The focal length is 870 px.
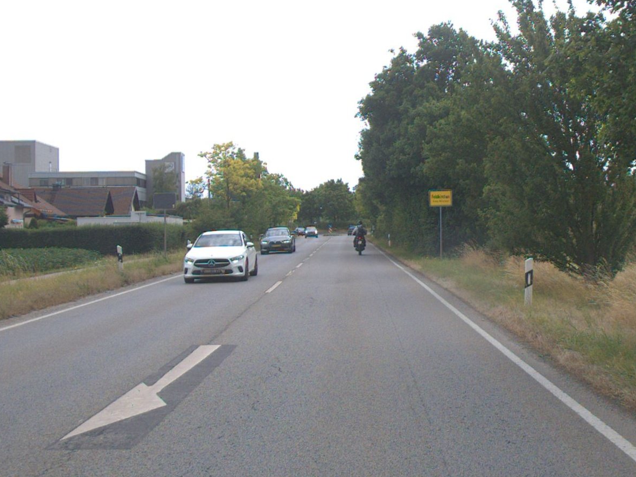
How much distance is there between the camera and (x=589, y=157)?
57.9 ft

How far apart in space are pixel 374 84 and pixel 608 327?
3370 centimetres

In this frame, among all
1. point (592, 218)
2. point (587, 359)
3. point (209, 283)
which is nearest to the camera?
point (587, 359)

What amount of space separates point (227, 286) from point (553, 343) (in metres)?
12.8

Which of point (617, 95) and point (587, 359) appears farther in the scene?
point (617, 95)

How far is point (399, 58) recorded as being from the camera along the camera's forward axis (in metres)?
45.2

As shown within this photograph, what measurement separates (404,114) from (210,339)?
3168cm

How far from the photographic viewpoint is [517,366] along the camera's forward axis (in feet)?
30.6

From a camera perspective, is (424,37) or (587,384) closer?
(587,384)

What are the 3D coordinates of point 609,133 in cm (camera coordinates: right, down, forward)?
(370, -127, 1081)

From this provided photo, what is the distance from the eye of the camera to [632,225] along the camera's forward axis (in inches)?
764

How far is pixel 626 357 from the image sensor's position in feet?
27.8

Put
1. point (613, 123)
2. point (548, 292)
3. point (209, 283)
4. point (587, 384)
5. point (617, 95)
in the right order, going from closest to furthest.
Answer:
point (587, 384) < point (617, 95) < point (613, 123) < point (548, 292) < point (209, 283)

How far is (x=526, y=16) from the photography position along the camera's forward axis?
748 inches

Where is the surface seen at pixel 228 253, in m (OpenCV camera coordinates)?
(-2.58, 0.41, 25.21)

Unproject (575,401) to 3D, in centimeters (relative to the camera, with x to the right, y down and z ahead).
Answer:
(224, 135, 747)

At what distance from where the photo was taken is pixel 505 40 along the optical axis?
66.0 feet

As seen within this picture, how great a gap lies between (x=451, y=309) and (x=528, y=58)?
606 centimetres

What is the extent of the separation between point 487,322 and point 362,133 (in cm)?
3362

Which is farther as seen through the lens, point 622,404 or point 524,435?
point 622,404

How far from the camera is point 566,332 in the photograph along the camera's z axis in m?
10.7

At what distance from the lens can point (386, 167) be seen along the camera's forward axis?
41.7 m

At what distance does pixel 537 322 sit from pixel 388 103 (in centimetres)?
3143
